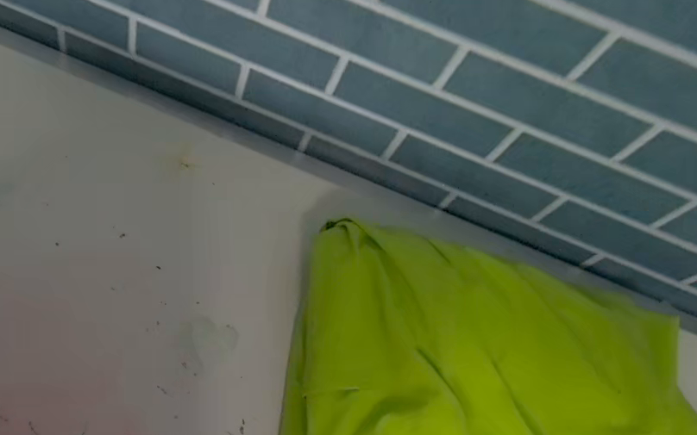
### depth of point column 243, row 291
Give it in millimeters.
413 millimeters

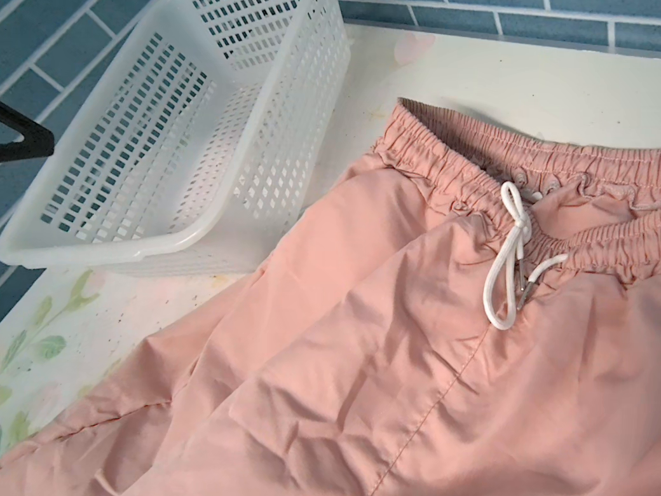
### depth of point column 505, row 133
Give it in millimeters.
340 millimeters

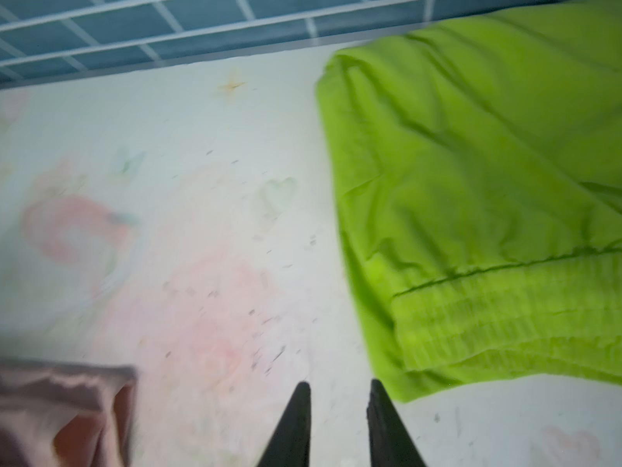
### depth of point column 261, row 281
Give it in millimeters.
255 millimeters

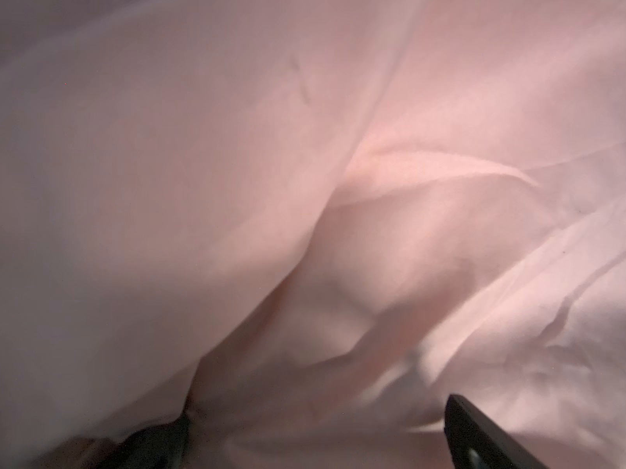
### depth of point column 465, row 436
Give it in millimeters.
75 millimeters

